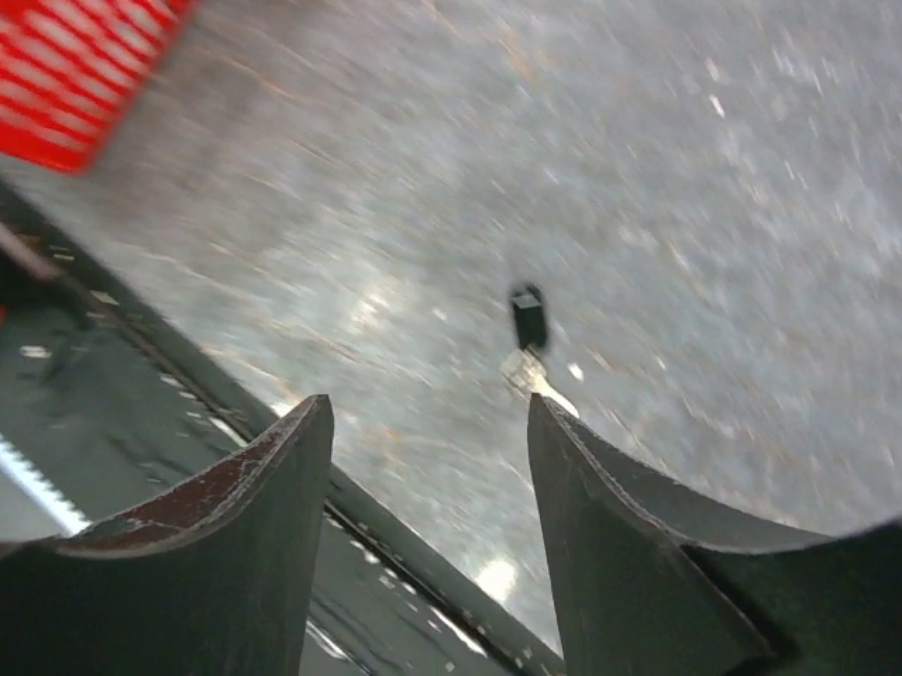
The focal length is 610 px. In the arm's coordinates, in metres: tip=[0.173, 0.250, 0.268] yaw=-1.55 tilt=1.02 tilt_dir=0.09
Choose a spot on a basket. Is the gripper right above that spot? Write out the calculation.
Basket: pixel (14, 73)
Spot straight below the gripper: (480, 414)
Error right in the picture ~ -0.264 m
Error up in the picture ~ 0.203 m
Picture right, in the arm's axes = (cos(yaw), sin(yaw)) = (cos(-1.55), sin(-1.55)) = (0.021, -1.000)
Picture up, in the arm's axes = (-sin(yaw), cos(yaw)) = (1.000, 0.021)
Move = error right * picture right + error up * picture up = -0.264 * (0.021, -1.000) + 0.203 * (1.000, 0.021) = (0.197, 0.268) m
Target = tip + move = (0.173, 0.250) + (0.197, 0.268) = (0.370, 0.518) m
Distance to move = sqrt(0.197**2 + 0.268**2) = 0.333 m
Lined up (within 0.02 m)? 0.333 >= 0.02, so no
